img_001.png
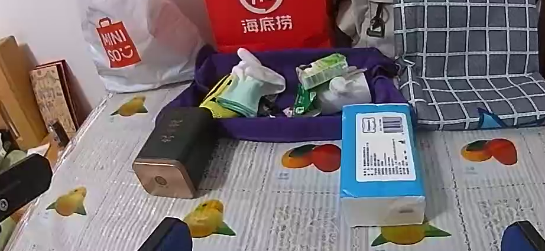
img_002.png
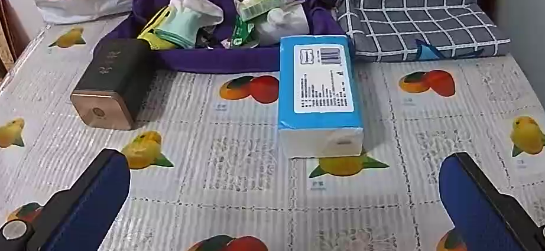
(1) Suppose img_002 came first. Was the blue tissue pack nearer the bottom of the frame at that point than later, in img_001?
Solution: no
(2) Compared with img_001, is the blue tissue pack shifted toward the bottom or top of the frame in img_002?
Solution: top
